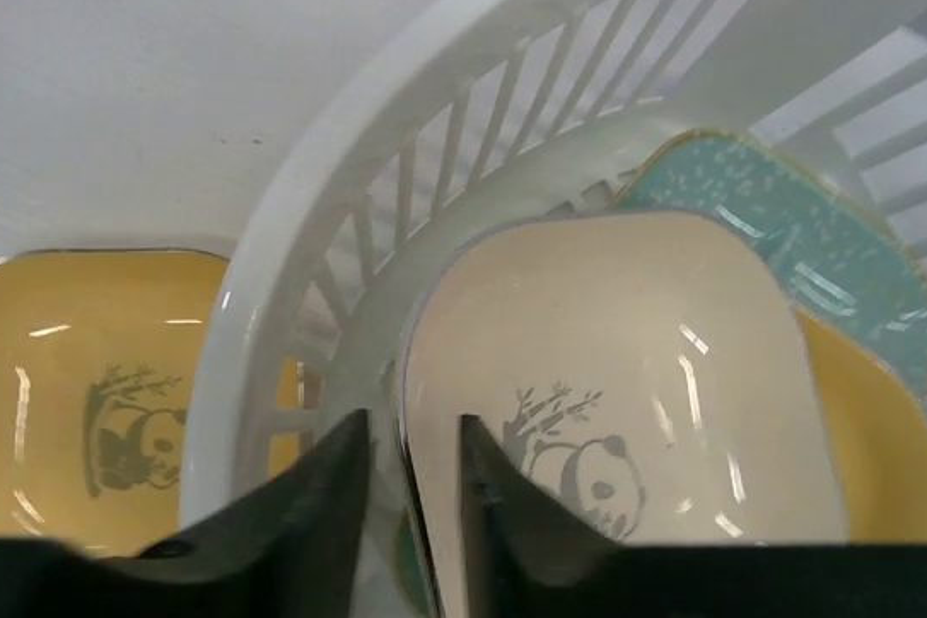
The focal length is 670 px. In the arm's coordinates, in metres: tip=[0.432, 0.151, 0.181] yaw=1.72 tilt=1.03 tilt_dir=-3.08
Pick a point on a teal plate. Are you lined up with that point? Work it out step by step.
Teal plate: at (808, 236)
Spot straight below the gripper: (405, 432)
Error right in the picture: about 0.157 m
Error up in the picture: about 0.076 m
Picture right, in the arm's axes = (cos(yaw), sin(yaw)) = (cos(1.72), sin(1.72)) = (-0.149, 0.989)
Picture up, in the arm's axes = (-sin(yaw), cos(yaw)) = (-0.989, -0.149)
Move = error right * picture right + error up * picture up = 0.157 * (-0.149, 0.989) + 0.076 * (-0.989, -0.149) = (-0.099, 0.144) m
Goal = tip + move = (0.432, 0.151) + (-0.099, 0.144) = (0.333, 0.295) m
Length of the move = sqrt((-0.099)^2 + 0.144^2) = 0.175 m
Lined up (within 0.02 m)? 0.175 >= 0.02, so no
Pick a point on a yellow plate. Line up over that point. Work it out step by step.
Yellow plate: at (48, 398)
Spot straight below the gripper: (405, 432)
Error right in the picture: about -0.142 m
Error up in the picture: about 0.015 m
Picture right, in the arm's axes = (cos(yaw), sin(yaw)) = (cos(1.72), sin(1.72)) = (-0.149, 0.989)
Picture up, in the arm's axes = (-sin(yaw), cos(yaw)) = (-0.989, -0.149)
Move = error right * picture right + error up * picture up = -0.142 * (-0.149, 0.989) + 0.015 * (-0.989, -0.149) = (0.006, -0.143) m
Goal = tip + move = (0.432, 0.151) + (0.006, -0.143) = (0.438, 0.008) m
Length of the move = sqrt(0.006^2 + (-0.143)^2) = 0.143 m
Lined up to begin with (within 0.02 m)? 0.143 >= 0.02, so no
